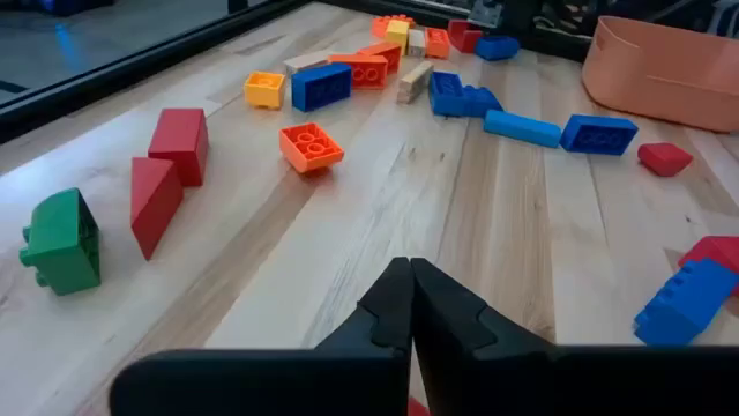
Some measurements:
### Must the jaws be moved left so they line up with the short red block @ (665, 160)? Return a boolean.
False

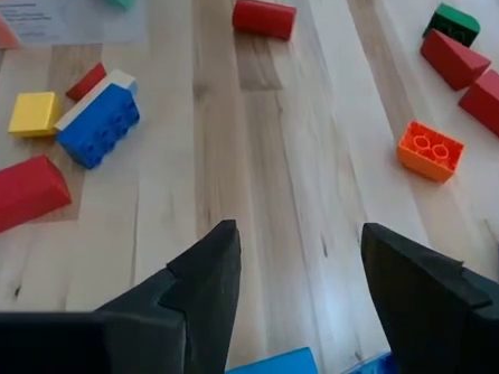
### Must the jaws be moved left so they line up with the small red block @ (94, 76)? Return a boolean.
True

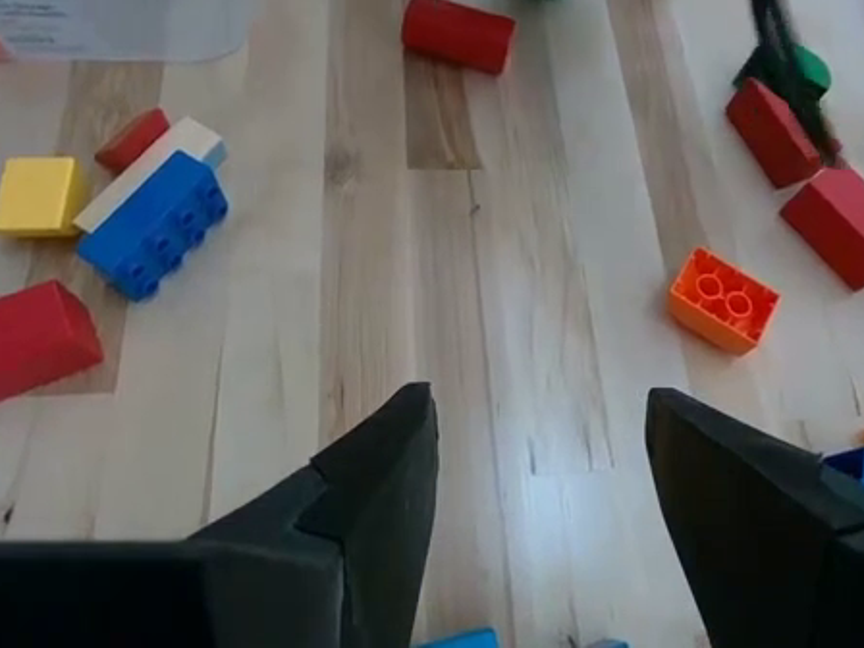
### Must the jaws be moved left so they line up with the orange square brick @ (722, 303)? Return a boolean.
False

